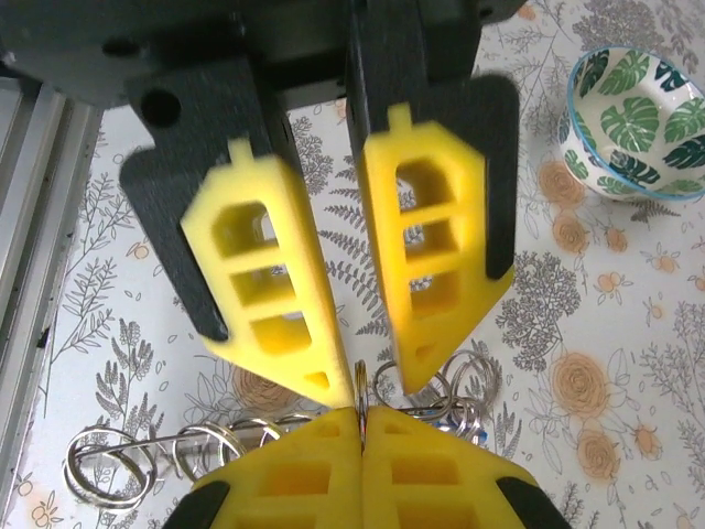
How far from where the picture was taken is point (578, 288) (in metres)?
0.30

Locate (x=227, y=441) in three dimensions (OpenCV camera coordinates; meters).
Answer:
(-0.064, 0.088, 0.212)

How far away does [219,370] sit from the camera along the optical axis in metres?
0.23

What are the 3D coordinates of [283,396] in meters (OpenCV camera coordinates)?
(-0.039, 0.071, 0.233)

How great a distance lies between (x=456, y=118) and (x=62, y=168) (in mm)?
262

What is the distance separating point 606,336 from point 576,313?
0.03m

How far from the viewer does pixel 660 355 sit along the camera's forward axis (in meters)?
0.29

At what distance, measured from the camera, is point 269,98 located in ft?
0.27

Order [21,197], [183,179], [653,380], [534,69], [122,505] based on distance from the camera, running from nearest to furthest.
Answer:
[183,179] < [122,505] < [21,197] < [653,380] < [534,69]

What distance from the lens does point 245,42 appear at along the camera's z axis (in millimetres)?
70

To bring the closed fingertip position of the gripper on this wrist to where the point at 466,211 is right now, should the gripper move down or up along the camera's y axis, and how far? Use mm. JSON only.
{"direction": "up", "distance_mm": 45}

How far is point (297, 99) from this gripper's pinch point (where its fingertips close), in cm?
7.8

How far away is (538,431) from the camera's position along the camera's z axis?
0.842 feet

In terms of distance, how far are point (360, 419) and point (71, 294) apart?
211 mm

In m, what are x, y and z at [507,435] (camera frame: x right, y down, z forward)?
(0.089, 0.101, 0.252)

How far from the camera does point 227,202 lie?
2.90 inches

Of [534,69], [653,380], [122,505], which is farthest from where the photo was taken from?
[534,69]

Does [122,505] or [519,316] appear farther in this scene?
[519,316]

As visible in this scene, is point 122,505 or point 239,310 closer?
point 239,310

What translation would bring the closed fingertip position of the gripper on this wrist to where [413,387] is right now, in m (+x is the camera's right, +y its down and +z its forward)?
(0.012, -0.007, 0.006)

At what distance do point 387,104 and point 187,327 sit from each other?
20.0cm

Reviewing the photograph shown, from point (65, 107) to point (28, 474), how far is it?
20.9cm

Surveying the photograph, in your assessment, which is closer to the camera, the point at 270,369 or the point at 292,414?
the point at 270,369

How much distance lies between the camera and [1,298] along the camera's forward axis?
0.22m

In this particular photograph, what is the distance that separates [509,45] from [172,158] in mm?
372

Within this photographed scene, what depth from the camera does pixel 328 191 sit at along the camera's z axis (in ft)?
0.92

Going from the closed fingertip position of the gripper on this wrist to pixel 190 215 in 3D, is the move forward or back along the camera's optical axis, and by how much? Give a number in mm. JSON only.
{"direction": "back", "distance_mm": 19}
